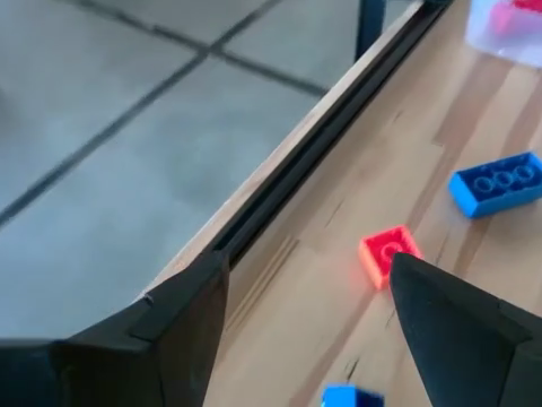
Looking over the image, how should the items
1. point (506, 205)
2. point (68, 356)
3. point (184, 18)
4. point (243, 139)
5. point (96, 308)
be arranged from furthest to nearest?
1. point (184, 18)
2. point (243, 139)
3. point (96, 308)
4. point (506, 205)
5. point (68, 356)

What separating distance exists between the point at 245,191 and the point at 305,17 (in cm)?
202.7

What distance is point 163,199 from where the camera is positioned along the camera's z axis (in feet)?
4.579

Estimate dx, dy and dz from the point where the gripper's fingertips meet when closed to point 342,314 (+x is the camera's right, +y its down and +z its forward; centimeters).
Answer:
(3.4, 5.4, 13.3)

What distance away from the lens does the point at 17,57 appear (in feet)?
7.160

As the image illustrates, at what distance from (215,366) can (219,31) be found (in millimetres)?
2166

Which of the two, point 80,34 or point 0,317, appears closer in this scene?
point 0,317

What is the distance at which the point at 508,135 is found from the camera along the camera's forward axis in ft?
1.018

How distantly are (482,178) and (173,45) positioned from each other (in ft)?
6.951

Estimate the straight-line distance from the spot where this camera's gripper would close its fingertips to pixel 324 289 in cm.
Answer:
15.1

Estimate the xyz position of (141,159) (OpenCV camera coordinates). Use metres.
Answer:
(-0.539, -0.181, 1.547)

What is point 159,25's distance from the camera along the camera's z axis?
7.308ft

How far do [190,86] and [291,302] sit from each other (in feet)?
5.684

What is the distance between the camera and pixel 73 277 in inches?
49.36

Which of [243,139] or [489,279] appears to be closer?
[489,279]

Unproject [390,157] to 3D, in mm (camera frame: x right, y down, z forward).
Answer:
(103, -39, 313)

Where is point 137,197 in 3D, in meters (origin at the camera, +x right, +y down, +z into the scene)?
(-0.515, -0.024, 1.426)

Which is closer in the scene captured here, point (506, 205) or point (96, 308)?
point (506, 205)

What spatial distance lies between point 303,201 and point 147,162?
1362 mm

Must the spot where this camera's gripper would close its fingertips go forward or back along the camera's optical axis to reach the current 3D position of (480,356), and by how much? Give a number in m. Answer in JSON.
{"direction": "back", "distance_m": 0.044}

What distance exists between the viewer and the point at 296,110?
61.94 inches

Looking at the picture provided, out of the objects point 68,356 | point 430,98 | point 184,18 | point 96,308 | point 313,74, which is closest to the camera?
point 68,356

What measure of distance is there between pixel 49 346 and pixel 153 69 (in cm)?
213.5

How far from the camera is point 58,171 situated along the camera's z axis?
158.2cm

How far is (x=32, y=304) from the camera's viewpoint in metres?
1.218

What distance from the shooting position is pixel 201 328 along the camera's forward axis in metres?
0.081

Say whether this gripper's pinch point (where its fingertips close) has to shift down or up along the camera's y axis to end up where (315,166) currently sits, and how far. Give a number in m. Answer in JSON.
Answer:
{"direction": "up", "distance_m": 0.052}
